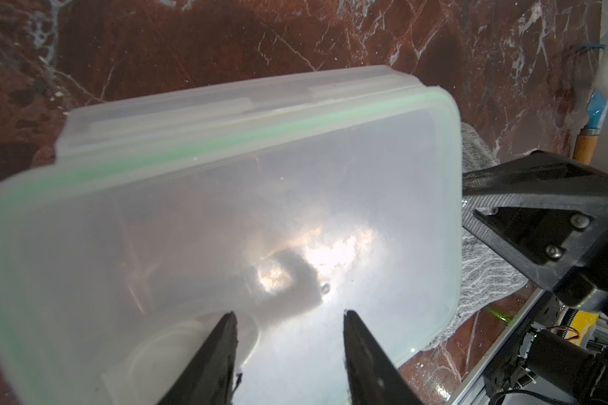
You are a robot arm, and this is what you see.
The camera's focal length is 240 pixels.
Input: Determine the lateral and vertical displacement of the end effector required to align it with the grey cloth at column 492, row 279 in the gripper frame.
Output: The gripper should go 25.9 centimeters to the right and 14.8 centimeters down.
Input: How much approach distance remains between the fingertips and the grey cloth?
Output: That'd be 16.2 centimeters.
